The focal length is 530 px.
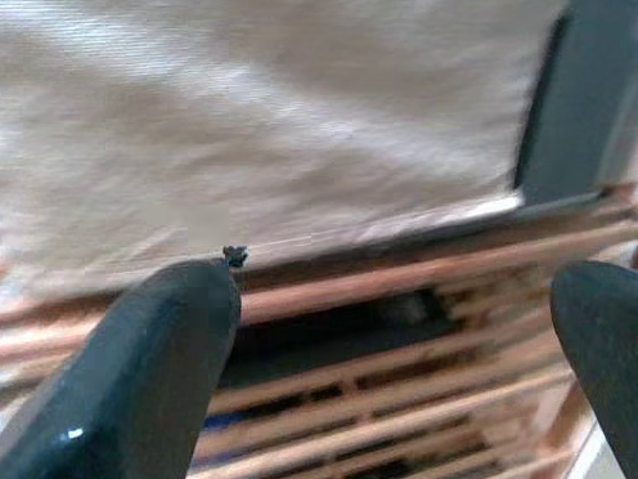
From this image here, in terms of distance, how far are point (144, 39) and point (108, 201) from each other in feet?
0.265

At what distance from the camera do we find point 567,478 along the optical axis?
67.9 centimetres

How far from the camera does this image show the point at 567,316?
0.094 meters

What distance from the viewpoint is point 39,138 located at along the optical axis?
23.4 centimetres

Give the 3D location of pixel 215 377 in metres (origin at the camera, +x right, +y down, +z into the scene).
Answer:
(-0.018, 0.024, 0.094)

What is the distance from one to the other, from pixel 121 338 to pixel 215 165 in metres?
0.196

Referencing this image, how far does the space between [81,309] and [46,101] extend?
0.126 m

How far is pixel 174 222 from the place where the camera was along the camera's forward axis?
0.269 meters

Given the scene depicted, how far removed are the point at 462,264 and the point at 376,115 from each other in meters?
0.140

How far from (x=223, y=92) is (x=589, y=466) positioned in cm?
67.0

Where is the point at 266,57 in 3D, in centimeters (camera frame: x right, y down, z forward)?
(-2.3, -8.1, 23.2)

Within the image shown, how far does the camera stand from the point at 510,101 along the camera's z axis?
0.942 ft

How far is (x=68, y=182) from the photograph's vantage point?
247 mm

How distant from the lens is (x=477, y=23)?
0.819 ft

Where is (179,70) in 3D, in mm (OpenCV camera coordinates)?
(-60, -72, 225)

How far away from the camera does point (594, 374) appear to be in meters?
0.085

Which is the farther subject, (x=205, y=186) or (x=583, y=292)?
(x=205, y=186)

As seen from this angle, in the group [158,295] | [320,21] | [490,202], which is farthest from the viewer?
[490,202]

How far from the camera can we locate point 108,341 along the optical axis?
0.221 ft

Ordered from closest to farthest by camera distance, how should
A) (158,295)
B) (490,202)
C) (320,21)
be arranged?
(158,295) < (320,21) < (490,202)

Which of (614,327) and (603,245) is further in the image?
(603,245)

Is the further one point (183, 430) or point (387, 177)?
point (387, 177)

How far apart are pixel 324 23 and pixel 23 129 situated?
0.138m
